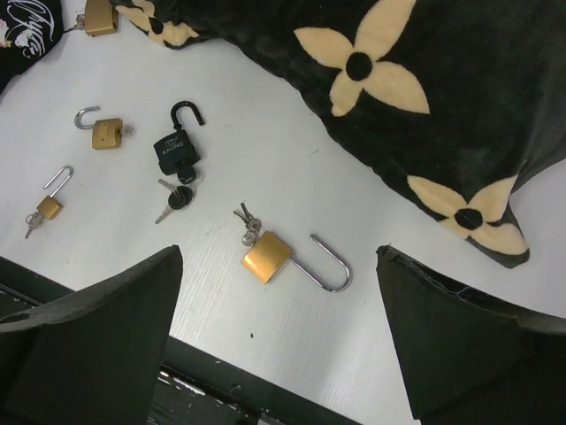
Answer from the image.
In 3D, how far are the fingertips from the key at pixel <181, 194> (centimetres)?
37.0 cm
